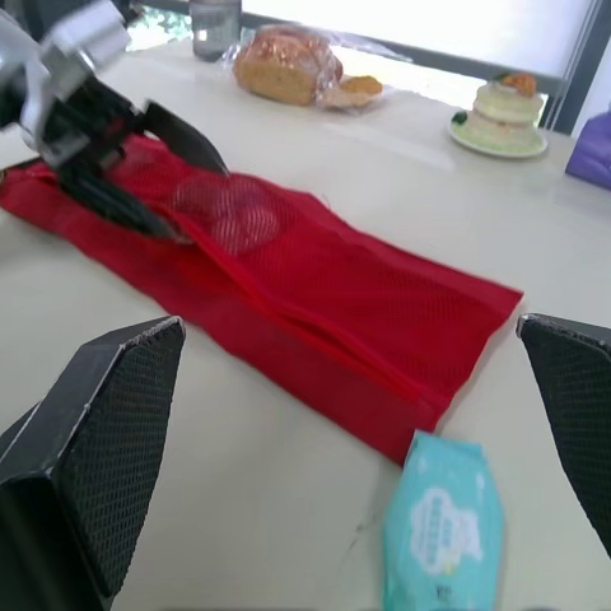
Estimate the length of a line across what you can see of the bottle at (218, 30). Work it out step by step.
Real span ~ 7.1 cm
Endpoints: (192, 30), (239, 30)
Span in the image = 239 - 192 = 47 px
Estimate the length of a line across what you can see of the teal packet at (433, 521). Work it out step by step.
Real span ~ 5.3 cm
Endpoints: (386, 521), (503, 521)
Span in the image = 503 - 386 = 117 px
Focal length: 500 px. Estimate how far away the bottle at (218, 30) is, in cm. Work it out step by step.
Distance from the camera = focal length * real span / span in the image = 500 * 7.1 / 47 = 75.5 cm
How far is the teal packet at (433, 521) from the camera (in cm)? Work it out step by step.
Distance from the camera = focal length * real span / span in the image = 500 * 5.3 / 117 = 22.6 cm
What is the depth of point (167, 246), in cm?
38.5
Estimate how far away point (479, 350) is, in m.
0.316
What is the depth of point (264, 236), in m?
0.393
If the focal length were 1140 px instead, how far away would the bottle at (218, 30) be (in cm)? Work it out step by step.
Distance from the camera = focal length * real span / span in the image = 1140 * 7.1 / 47 = 172.2 cm
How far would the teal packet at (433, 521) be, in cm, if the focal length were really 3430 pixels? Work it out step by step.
Distance from the camera = focal length * real span / span in the image = 3430 * 5.3 / 117 = 155.4 cm
